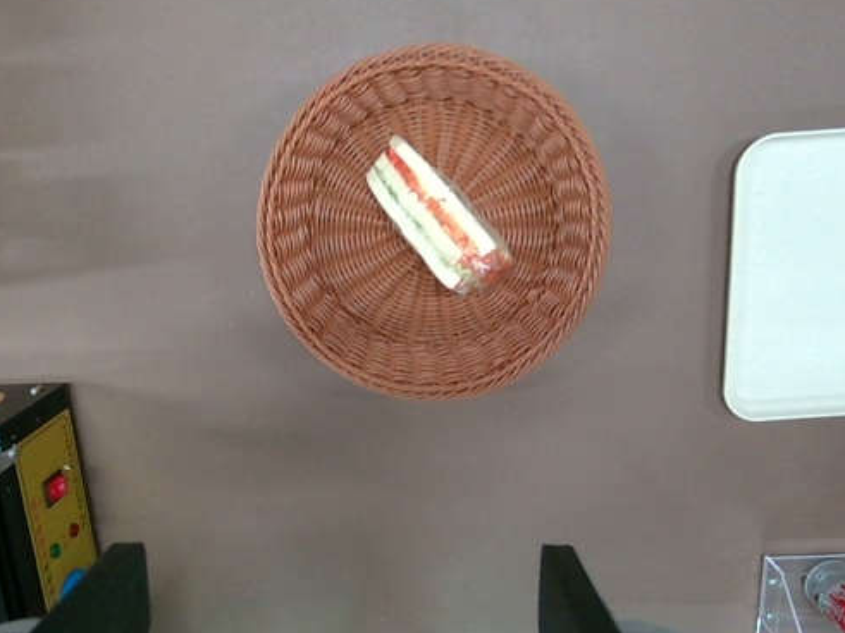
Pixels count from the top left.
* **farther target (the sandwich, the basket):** The basket
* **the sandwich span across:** 57 millimeters
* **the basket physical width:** 290 millimeters
